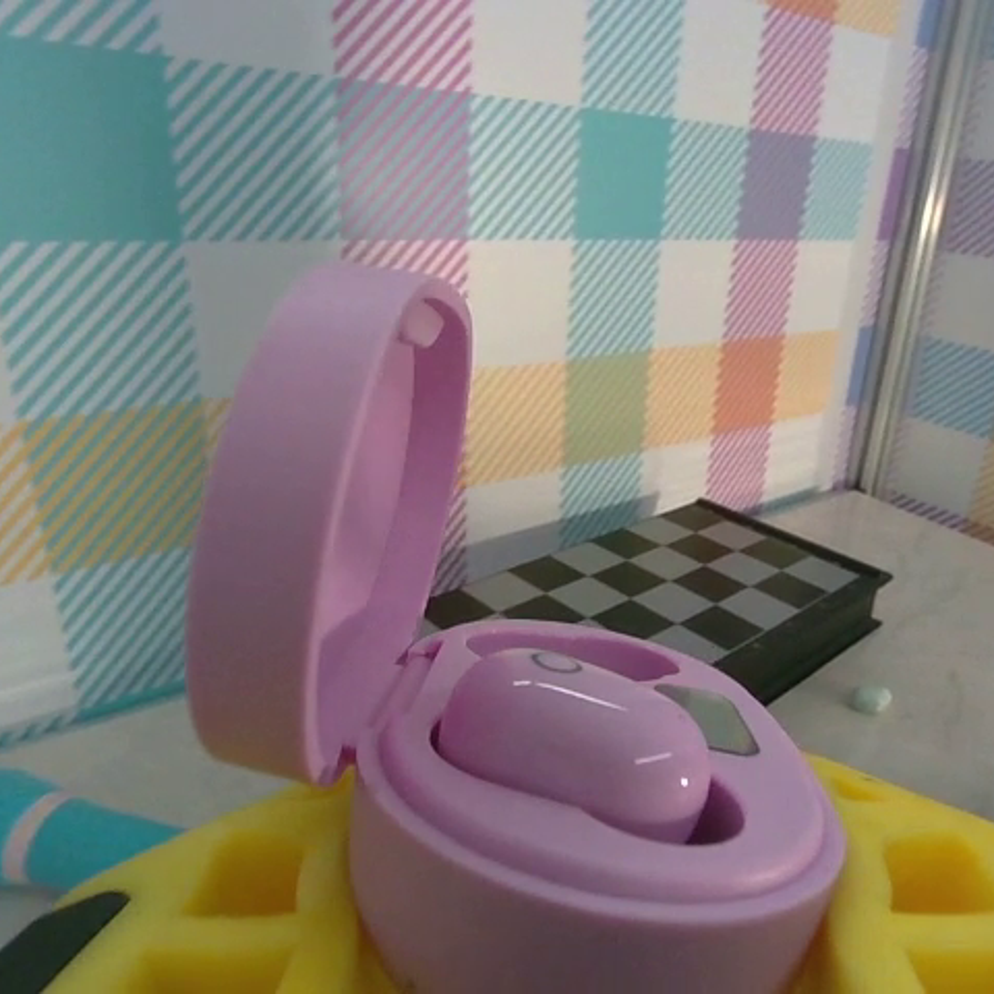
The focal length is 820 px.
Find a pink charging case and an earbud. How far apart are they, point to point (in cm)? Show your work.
Pink charging case: at (495, 885), depth ≈ 5.0 cm
Earbud: at (553, 725), depth ≈ 5.9 cm
Difference across the image ≈ 0.8 cm
Depth difference = 5.9 - 5.0 = 0.9 cm
Straight-line distance = √(difference across the image² + depth difference²) = √(0.8² + 0.9²) = 1.2 cm
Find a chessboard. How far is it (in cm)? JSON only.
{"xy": [707, 580], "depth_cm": 56.6}
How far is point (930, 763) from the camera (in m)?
0.467
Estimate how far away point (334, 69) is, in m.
0.449
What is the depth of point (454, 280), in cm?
53.7
